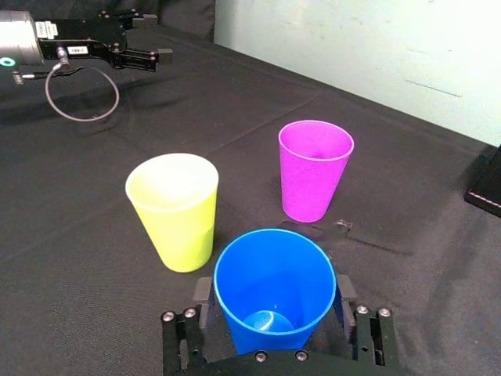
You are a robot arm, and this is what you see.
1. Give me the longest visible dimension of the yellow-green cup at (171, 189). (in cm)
8.9 centimetres
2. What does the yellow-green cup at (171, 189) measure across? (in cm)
5.7 centimetres
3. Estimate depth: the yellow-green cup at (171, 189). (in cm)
24.6 centimetres
